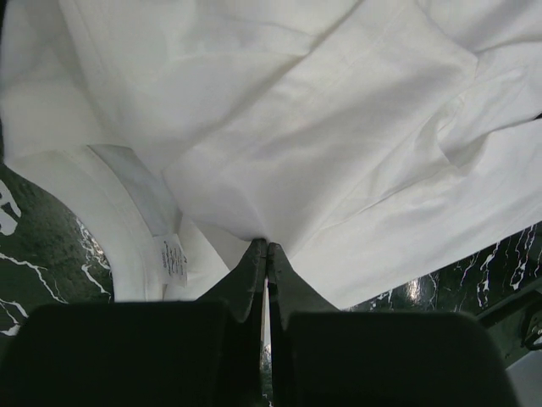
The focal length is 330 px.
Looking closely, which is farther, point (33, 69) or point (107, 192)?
point (107, 192)

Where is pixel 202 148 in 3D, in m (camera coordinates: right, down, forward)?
(-0.035, -0.029, 0.167)

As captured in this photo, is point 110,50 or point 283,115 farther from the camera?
point 283,115

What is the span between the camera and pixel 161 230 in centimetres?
19.1

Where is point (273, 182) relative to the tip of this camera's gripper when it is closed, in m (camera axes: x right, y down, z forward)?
(0.002, -0.032, 0.029)

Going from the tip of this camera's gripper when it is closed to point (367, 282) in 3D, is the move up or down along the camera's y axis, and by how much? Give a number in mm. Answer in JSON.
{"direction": "down", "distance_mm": 46}

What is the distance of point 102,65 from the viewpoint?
14.4cm

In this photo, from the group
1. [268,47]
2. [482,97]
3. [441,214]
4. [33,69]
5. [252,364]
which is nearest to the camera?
[252,364]

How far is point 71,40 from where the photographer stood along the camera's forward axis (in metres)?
0.140

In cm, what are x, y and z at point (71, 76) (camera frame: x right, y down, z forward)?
(-9.1, -5.9, 14.8)

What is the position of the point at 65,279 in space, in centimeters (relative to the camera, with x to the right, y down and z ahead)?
(-11.7, 4.1, 18.5)

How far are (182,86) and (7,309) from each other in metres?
0.154

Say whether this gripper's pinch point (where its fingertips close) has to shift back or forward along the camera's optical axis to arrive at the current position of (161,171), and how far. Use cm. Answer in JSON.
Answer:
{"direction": "forward", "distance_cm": 2.0}

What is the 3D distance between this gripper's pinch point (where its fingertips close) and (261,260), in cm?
3.3

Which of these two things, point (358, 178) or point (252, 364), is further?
point (358, 178)

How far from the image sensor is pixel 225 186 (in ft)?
0.549

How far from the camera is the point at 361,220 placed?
0.809ft

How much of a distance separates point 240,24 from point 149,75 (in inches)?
1.98

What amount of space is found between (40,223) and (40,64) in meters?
0.078

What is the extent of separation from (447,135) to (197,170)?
19.5 cm

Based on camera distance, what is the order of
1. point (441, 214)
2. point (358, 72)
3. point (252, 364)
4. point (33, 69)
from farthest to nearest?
1. point (441, 214)
2. point (358, 72)
3. point (33, 69)
4. point (252, 364)

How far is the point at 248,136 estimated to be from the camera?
0.176 m

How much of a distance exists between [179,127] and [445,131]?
19.7 cm

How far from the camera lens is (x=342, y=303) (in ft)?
0.916

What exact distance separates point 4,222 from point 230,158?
0.117 m

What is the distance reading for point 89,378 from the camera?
0.029 meters

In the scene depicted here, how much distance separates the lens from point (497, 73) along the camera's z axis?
24.7cm
